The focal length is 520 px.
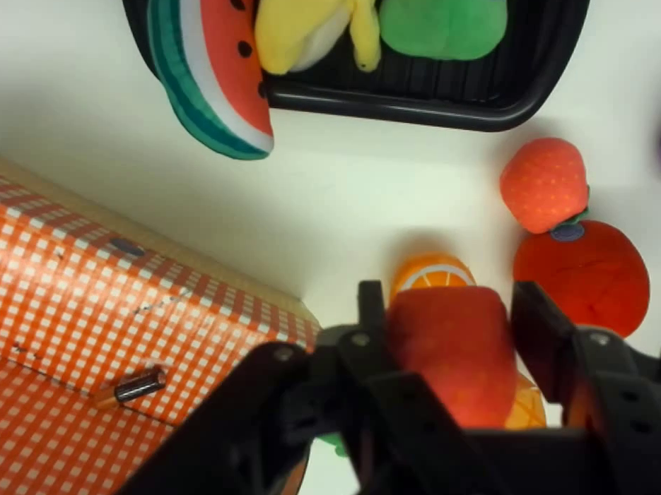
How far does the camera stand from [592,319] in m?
0.30

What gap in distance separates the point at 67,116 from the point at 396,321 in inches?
10.55

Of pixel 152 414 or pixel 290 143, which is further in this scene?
pixel 152 414

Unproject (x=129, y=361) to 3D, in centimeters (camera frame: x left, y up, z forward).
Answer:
(14.3, -8.2, 37.7)

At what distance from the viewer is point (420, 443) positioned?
8.3cm

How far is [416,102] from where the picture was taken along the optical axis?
12.08 inches

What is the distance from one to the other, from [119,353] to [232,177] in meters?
0.15

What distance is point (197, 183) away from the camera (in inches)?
13.42

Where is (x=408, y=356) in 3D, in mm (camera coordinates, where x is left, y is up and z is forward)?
(-22, -31, 146)

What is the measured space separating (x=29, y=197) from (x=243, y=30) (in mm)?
142

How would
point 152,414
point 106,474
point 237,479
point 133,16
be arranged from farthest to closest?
point 152,414 → point 106,474 → point 133,16 → point 237,479

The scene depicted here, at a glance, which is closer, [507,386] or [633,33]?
[507,386]

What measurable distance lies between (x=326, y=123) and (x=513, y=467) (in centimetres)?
27.2

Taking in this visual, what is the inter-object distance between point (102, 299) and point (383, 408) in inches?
12.35

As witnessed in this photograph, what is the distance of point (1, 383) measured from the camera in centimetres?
35.9

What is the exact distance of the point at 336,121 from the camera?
33.0 centimetres

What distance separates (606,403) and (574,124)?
0.955 feet

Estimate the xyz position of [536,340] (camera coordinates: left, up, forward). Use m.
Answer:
(-0.057, -0.026, 0.142)

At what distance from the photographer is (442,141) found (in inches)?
13.24

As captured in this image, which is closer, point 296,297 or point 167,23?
point 167,23

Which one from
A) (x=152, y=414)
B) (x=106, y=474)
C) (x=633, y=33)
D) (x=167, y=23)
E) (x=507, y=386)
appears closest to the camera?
(x=507, y=386)

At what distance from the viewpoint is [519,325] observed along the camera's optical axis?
15.5 centimetres

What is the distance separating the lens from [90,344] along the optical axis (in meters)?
0.37
